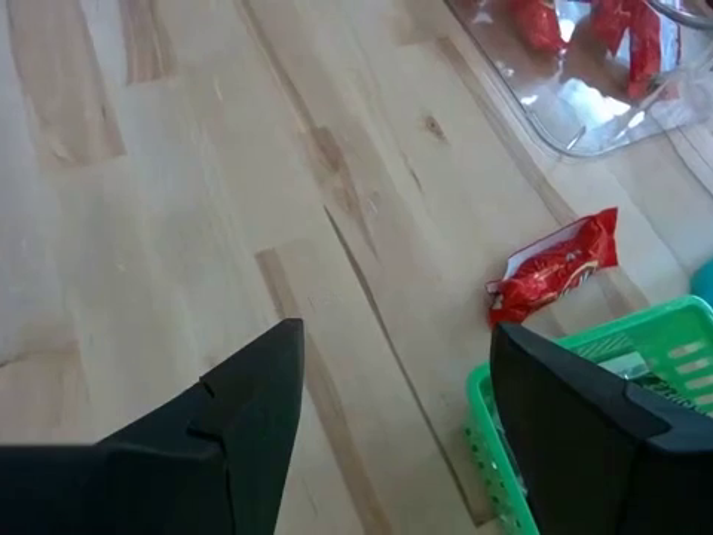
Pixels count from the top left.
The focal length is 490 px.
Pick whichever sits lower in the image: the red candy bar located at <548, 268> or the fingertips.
The fingertips
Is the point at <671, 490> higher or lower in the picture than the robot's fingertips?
Lower
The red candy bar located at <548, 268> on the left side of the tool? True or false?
False
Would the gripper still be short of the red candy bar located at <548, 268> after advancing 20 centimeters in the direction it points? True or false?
False
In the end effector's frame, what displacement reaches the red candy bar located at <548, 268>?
Right: 8.1 centimeters, down: 3.1 centimeters, forward: 13.0 centimeters
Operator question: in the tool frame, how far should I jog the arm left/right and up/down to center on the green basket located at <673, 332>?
Right: 12.2 centimeters, down: 4.4 centimeters
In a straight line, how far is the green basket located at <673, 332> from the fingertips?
~15.7 centimeters
